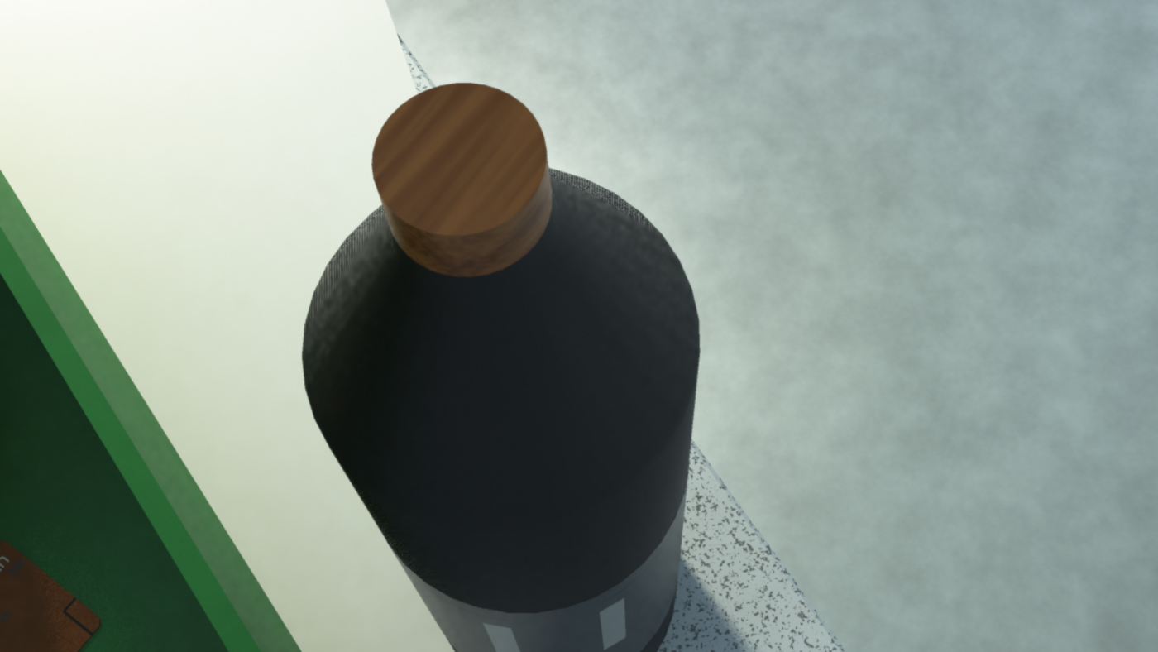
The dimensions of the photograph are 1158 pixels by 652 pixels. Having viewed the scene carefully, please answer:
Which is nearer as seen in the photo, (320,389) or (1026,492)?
(320,389)

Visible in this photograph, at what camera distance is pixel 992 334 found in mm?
1487

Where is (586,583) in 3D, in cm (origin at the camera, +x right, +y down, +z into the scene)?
(0.2, 6.4, 35.5)

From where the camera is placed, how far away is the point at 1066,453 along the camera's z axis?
1433mm

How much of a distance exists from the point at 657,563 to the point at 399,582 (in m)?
0.17

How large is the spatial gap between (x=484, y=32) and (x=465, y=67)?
5.1 cm

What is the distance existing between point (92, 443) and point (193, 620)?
8.4 centimetres

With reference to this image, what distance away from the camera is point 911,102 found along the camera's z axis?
160.2 cm

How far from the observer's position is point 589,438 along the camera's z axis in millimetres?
289

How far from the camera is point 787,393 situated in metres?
1.47

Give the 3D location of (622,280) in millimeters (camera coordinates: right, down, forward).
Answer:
(9, -9, 286)

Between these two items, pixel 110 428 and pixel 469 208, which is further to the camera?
pixel 110 428

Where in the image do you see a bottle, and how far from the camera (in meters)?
(509, 383), 0.274 meters

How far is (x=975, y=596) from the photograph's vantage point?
1.38 metres

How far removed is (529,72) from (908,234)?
463mm

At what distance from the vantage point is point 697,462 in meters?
0.55

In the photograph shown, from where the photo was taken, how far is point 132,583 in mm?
533

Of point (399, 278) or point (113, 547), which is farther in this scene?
point (113, 547)
